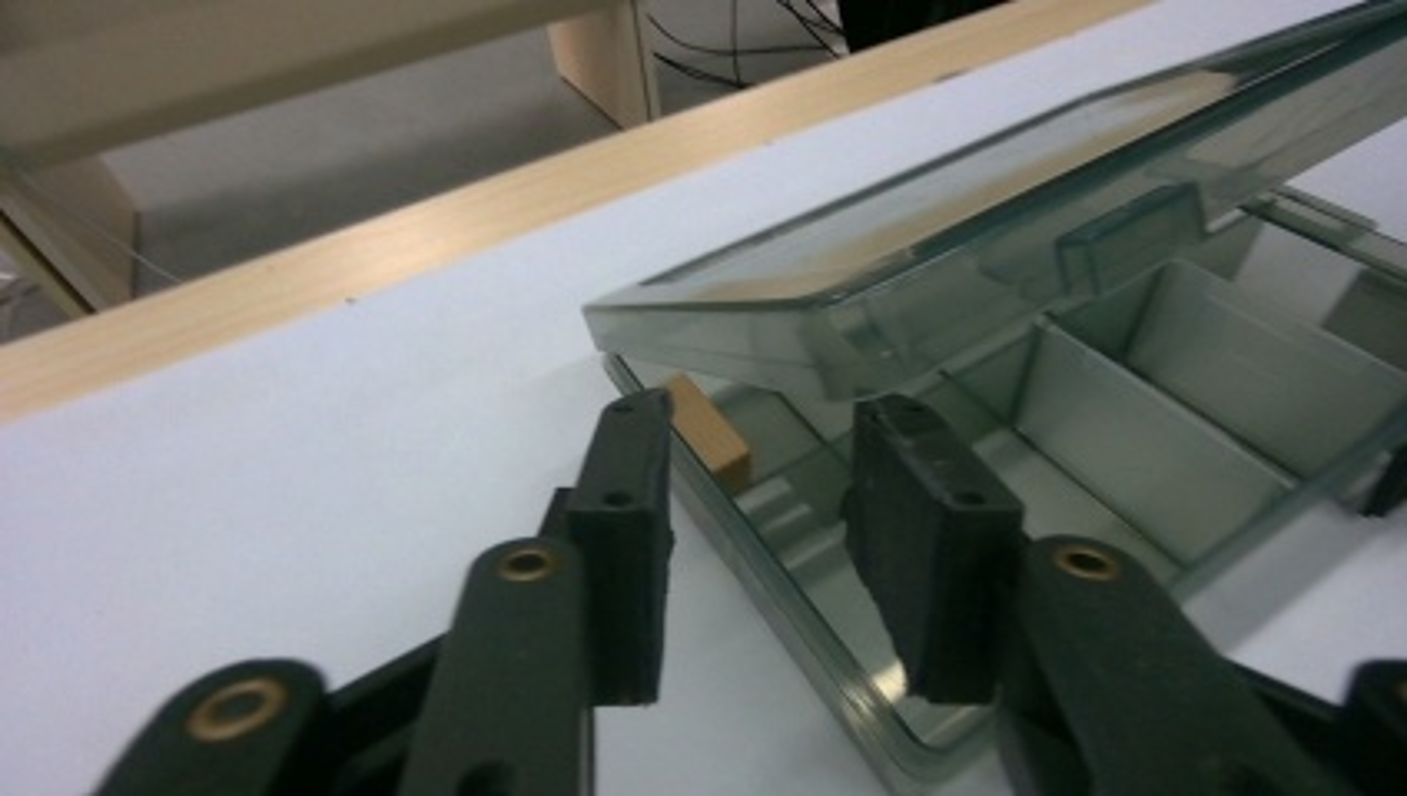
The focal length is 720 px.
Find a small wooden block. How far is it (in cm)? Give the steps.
Pixel: (711, 436)
Edges: (664, 383), (749, 480)
Span in pixels = √((749 - 664)² + (480 - 383)²) = 129 px
True span ≈ 3.5 cm
Depth = focal length · true span / span in pixels = 720 · 3.5 / 129 = 19.5 cm
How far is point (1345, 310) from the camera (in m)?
0.200
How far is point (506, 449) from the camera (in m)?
0.228
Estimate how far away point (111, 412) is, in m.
0.257
